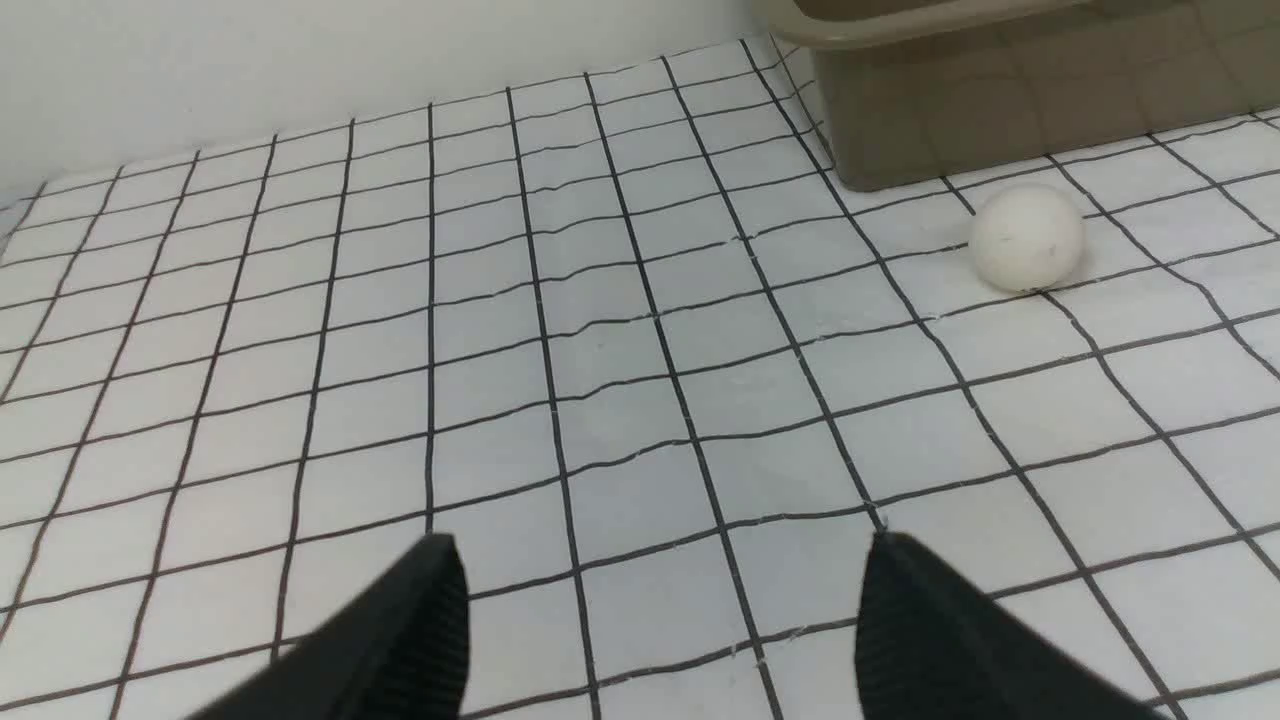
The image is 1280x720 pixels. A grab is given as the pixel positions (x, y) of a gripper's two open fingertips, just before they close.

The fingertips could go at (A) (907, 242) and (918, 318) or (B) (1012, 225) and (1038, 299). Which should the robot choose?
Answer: B

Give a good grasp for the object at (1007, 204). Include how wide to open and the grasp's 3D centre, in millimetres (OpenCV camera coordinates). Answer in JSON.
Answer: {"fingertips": [[988, 315], [1094, 217]], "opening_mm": 76, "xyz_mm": [154, -41, 349]}

